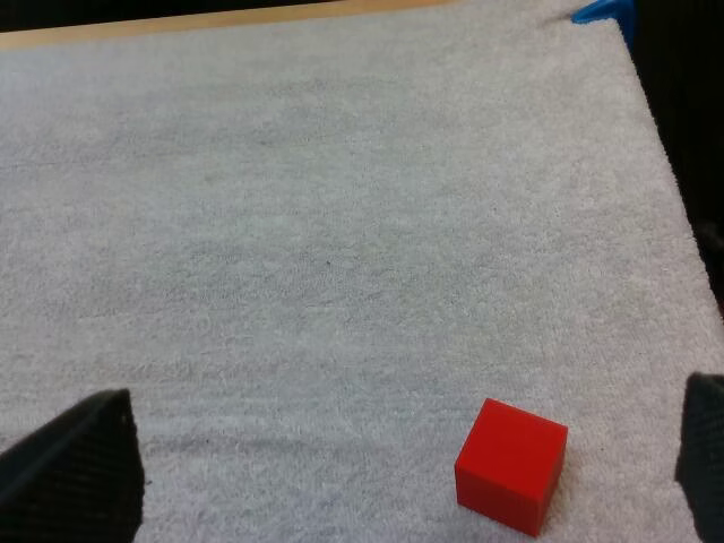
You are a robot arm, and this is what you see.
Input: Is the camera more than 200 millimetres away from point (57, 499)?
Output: no
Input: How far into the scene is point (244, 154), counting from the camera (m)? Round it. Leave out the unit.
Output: 0.53
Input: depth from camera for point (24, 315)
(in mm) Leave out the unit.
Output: 446
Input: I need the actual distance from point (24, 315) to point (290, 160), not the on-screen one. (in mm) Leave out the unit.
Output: 211
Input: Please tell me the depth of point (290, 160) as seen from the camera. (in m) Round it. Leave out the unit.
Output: 0.52
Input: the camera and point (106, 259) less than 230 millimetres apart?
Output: no
